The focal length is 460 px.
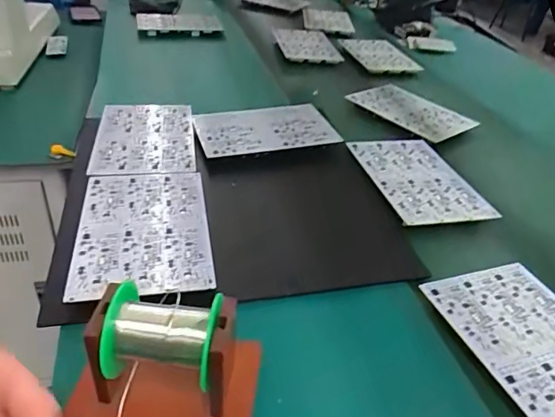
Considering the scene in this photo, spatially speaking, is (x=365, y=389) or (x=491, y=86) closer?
(x=365, y=389)

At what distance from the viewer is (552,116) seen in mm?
1118

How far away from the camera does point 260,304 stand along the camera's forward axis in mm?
455

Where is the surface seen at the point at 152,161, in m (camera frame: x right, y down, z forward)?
(-0.165, -0.062, 0.607)

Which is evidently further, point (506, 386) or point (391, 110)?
point (391, 110)

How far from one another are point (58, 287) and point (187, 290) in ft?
1.806

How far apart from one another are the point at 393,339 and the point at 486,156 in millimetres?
453

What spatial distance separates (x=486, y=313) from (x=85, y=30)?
125.2 centimetres

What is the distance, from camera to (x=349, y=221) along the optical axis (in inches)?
25.63

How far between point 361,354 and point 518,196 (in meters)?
0.463

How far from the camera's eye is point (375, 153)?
67.6 centimetres

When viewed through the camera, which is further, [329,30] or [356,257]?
[329,30]

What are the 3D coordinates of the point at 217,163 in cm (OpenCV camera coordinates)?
(-8.3, -6.3, 63.8)

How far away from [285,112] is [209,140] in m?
0.143

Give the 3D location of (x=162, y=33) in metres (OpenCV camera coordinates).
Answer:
(-0.268, -0.409, 1.071)

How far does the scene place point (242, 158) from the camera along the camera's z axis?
0.648m

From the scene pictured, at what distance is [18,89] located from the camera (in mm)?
910

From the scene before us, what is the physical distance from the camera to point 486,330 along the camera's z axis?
43.0 cm

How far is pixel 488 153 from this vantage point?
0.755 m

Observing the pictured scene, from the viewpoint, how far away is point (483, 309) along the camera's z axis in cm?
45.1

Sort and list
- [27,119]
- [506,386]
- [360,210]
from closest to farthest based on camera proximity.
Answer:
[506,386]
[360,210]
[27,119]

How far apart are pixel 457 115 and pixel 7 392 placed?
774mm

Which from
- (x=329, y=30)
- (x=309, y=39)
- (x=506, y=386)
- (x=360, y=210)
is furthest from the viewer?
(x=329, y=30)
